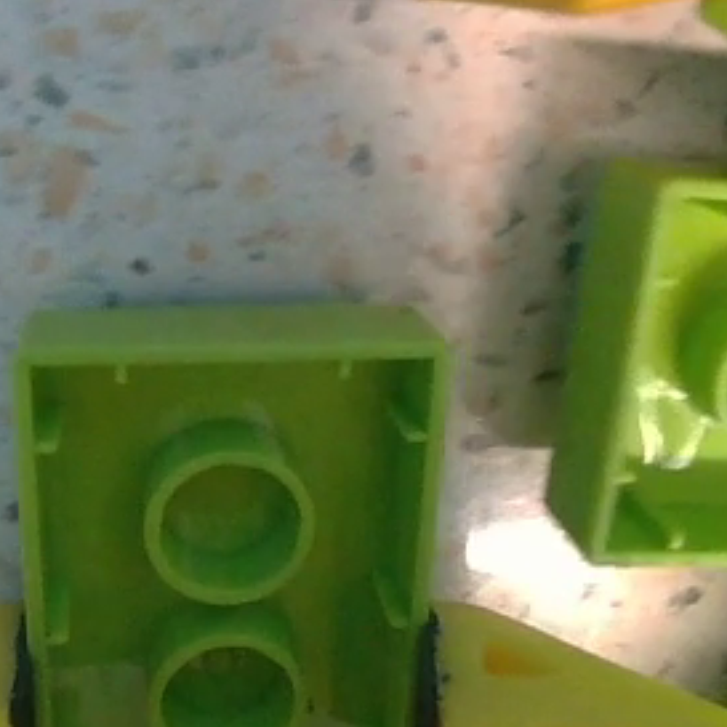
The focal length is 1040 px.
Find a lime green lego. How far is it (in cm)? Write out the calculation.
Location: (230, 464)
Edge pixels: (27, 615), (424, 615)
Apparent size = 424 − 27 = 397 px
Actual size ≈ 3.1 cm
Depth = focal length × actual size / apparent size = 1040 × 3.1 / 397 = 8.1 cm
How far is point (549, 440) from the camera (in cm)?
9.5
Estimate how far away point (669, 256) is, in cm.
8.2
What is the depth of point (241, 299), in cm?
8.8
